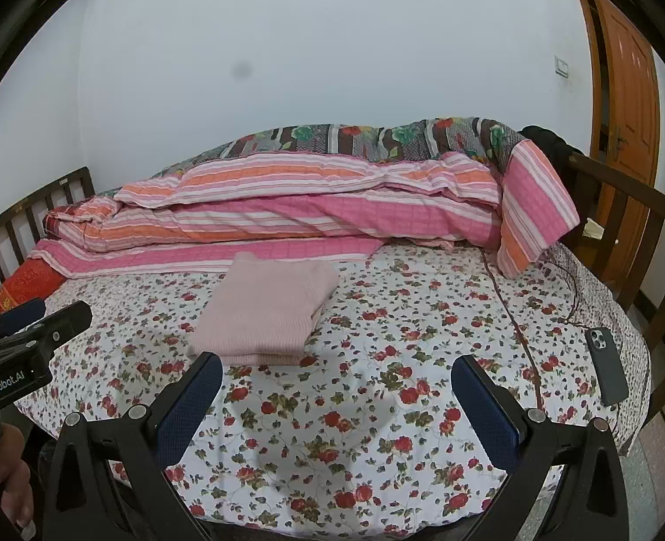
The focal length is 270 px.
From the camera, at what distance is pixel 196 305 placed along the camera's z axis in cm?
48.1

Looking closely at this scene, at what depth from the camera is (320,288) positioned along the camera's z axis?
0.445m

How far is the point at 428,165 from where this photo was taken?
61.5 centimetres

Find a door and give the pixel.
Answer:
(624,68)

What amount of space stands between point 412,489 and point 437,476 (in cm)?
3.1

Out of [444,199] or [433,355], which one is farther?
[444,199]

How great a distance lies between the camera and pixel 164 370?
0.330 metres

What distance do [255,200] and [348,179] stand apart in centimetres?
22.4

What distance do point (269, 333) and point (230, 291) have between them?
0.143 m

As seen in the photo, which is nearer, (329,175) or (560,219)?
(560,219)

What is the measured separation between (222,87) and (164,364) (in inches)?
32.55

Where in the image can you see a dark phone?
(606, 366)

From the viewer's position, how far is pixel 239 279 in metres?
0.487

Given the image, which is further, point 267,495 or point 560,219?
point 560,219

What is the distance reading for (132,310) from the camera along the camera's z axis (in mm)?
462

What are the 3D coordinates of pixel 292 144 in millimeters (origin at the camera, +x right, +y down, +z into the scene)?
(-109, -339, 669)

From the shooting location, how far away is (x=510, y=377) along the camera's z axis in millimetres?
282

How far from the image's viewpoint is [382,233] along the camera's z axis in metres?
0.608

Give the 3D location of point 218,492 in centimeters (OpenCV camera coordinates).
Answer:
(-12.7, 24.2, 20.2)
